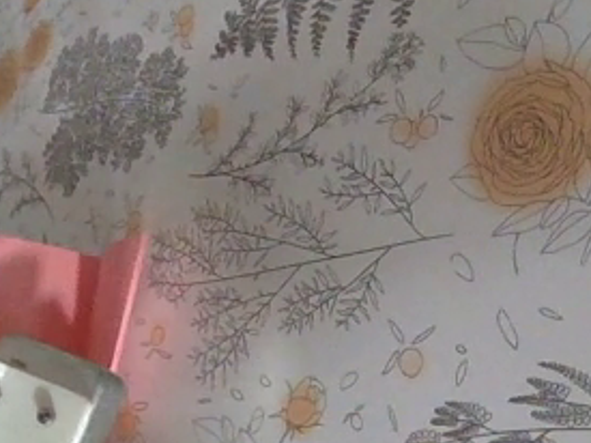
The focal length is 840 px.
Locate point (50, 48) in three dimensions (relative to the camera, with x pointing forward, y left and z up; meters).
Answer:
(0.478, 0.139, 0.098)

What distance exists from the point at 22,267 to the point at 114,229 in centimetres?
4.8

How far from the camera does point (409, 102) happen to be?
0.285 meters

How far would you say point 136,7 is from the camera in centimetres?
42.0

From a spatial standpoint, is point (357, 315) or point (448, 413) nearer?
point (448, 413)

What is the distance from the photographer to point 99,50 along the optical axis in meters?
0.438

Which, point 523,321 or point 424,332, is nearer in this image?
point 523,321

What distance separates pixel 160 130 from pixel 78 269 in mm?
74

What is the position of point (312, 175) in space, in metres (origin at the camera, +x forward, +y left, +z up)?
(0.310, -0.006, 0.017)

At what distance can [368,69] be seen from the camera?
11.87 inches

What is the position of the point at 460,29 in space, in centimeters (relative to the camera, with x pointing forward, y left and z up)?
(27.6, -5.4, 6.2)

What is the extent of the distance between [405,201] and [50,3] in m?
0.301

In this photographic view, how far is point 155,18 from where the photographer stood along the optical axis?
1.335ft

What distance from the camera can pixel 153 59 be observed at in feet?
1.311

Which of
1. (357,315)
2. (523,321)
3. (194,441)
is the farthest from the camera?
(194,441)

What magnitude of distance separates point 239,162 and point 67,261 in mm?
99

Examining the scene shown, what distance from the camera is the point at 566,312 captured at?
0.231 meters

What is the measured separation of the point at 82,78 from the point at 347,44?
188 mm

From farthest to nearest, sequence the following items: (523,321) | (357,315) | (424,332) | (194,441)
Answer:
1. (194,441)
2. (357,315)
3. (424,332)
4. (523,321)

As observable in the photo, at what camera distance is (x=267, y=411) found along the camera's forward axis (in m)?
0.301

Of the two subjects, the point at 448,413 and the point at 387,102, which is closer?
the point at 448,413

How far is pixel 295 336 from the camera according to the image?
0.299 metres

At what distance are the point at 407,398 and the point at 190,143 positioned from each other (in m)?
0.160
